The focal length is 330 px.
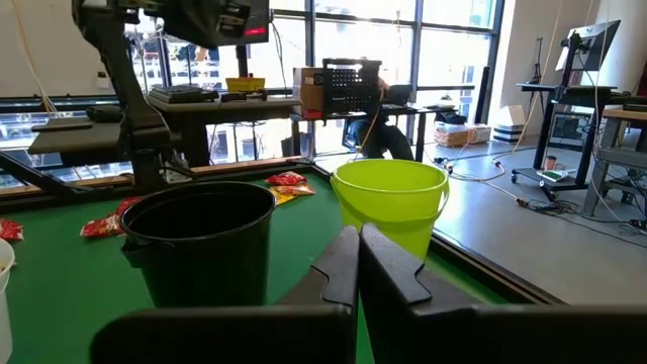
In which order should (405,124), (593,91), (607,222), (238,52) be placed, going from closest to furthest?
(238,52) → (607,222) → (593,91) → (405,124)

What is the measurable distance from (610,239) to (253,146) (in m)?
2.87

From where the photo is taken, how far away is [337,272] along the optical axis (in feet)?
0.23

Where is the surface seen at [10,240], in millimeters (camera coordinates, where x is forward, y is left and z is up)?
(479, 469, -86)

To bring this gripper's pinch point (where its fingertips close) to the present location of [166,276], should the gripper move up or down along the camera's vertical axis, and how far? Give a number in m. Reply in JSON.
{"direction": "down", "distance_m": 0.064}

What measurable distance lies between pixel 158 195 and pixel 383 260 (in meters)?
0.35

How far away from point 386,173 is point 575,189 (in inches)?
127.56

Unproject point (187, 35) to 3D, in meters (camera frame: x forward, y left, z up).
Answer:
(0.429, 0.186, 0.192)

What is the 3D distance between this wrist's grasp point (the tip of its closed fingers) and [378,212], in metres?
0.26

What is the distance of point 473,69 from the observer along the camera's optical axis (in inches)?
176.90

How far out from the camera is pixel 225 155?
9.926ft

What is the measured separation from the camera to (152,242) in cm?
26.7

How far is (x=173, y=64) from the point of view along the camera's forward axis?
2.77 meters

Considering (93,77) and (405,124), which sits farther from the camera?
(405,124)

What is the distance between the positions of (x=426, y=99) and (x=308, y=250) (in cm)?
419.5

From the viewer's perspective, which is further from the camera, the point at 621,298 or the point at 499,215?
the point at 499,215

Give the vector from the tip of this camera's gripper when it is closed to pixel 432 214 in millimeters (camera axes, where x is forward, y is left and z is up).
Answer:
(278, -112, -20)

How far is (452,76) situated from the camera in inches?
172.04

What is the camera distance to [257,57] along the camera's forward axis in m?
3.10

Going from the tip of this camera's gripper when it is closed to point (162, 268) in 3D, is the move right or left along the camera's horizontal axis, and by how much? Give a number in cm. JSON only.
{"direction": "left", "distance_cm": 15.3}

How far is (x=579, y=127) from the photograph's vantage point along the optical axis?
3.94 m

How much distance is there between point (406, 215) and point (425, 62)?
4.23 meters

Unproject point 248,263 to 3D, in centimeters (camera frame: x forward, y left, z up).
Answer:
(31.1, 7.6, -7.7)

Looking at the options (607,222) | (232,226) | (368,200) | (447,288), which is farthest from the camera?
(607,222)

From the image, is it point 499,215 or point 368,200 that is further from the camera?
point 499,215

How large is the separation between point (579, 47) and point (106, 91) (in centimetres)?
405.6

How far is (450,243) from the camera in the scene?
45.1 centimetres
